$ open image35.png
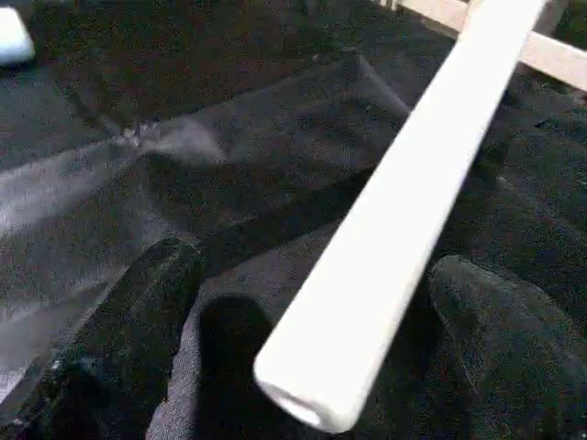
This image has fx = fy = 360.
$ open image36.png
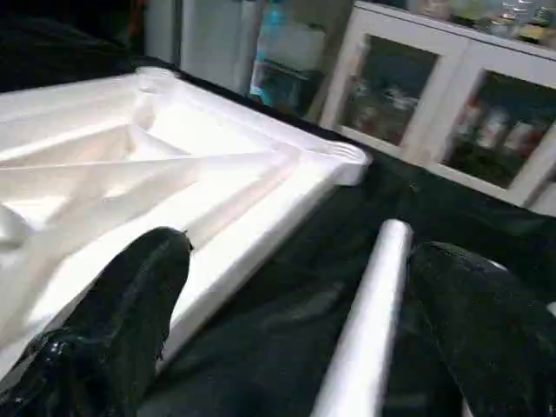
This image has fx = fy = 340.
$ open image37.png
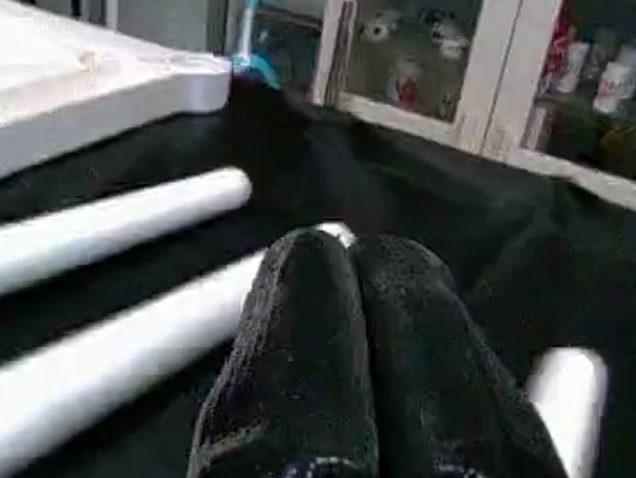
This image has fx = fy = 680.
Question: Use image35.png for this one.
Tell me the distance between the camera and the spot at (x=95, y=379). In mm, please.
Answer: 61

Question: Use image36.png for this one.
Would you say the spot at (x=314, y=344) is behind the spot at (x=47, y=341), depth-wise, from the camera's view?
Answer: yes

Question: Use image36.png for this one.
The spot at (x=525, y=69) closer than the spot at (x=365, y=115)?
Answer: yes

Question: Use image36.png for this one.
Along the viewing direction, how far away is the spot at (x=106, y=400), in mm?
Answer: 60

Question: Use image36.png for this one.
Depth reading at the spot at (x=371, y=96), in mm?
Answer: 1186

